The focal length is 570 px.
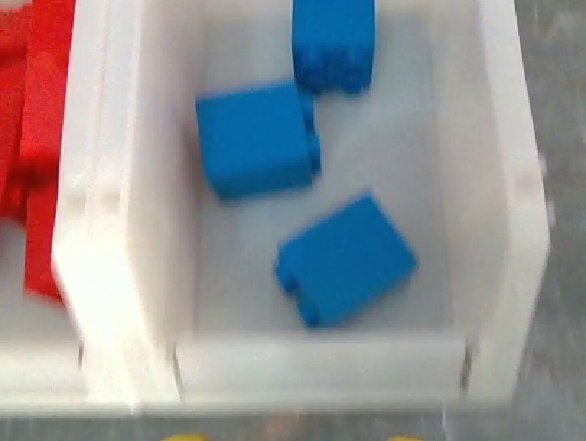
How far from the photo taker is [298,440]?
8.07 inches

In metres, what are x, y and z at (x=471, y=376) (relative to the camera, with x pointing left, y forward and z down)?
(-0.055, 0.170, 0.048)

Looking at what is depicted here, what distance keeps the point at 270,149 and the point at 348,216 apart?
37 millimetres

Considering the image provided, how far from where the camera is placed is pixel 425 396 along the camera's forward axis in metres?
0.177

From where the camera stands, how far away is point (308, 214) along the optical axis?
230 millimetres

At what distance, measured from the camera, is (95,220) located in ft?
0.502

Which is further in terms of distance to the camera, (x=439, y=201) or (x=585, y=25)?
(x=585, y=25)

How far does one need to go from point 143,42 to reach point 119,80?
0.051ft

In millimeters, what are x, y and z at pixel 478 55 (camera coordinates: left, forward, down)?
(-55, 170, -49)

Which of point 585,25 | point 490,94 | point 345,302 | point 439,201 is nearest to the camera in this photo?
point 490,94

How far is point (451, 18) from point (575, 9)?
8.5 centimetres

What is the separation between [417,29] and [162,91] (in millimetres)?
122

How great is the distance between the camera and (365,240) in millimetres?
191

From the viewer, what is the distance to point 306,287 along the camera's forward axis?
187 millimetres

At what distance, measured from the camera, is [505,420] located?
0.201m

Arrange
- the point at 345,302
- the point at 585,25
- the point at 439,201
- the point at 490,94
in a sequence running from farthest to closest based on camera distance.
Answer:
the point at 585,25 > the point at 439,201 > the point at 345,302 > the point at 490,94

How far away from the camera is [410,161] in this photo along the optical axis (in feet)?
0.765

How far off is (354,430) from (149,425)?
78 mm

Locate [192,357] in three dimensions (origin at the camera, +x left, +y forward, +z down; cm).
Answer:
(3.1, 17.3, 4.2)

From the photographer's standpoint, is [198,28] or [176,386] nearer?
[176,386]

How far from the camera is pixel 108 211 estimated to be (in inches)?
6.04

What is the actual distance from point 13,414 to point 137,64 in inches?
5.73
